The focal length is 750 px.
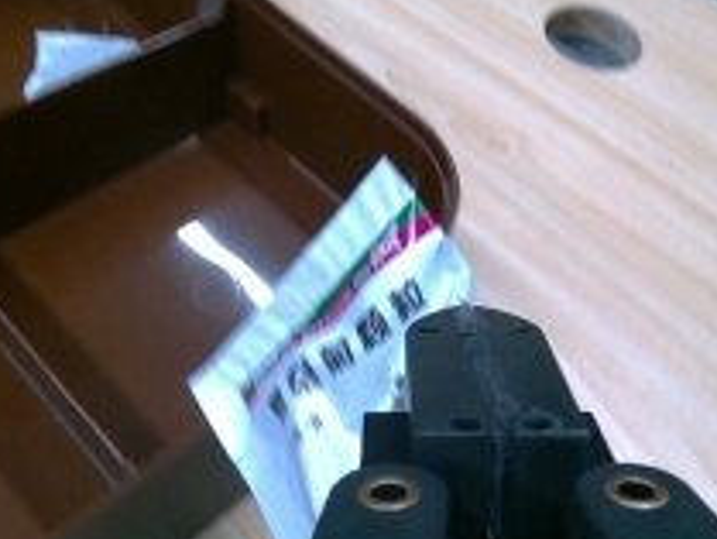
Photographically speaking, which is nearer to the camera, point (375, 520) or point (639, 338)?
point (375, 520)

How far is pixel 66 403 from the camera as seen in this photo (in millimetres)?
218

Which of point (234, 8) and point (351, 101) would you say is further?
point (234, 8)

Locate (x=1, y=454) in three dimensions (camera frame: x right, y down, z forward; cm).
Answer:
(-10.3, 5.4, 22.0)

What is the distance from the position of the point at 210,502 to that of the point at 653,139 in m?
0.25

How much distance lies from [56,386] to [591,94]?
0.845 ft

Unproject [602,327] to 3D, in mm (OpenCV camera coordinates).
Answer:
(90, 21, 268)

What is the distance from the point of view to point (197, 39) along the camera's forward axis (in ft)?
0.88

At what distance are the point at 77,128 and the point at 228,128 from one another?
6.4 cm

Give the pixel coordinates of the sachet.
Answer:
(317, 355)

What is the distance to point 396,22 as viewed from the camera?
1.179ft

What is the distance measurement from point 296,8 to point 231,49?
89 mm

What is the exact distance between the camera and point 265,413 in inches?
6.02

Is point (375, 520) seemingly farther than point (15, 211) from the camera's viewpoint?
No

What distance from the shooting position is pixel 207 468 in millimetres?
181

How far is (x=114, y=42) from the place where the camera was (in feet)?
1.01

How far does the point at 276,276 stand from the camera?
264 millimetres

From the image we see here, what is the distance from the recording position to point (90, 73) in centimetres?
24.5
